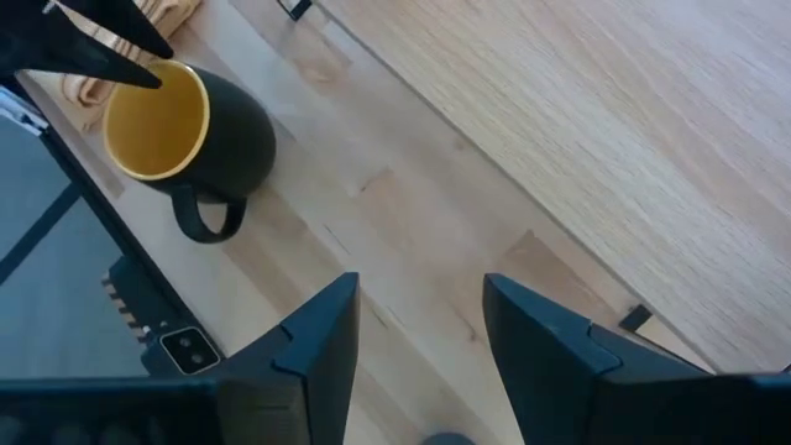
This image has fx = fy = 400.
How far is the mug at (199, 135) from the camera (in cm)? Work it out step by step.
Physical size ≈ 10.1 cm
Endpoints: (149, 185), (243, 92)
Size in the image = √((243 - 149)² + (185 - 92)²) = 132 px
Distance = focal length · physical size / size in the image = 400 · 10.1 / 132 = 30.6 cm
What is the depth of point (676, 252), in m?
0.172
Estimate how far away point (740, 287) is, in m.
0.166
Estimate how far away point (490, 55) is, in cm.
19.6
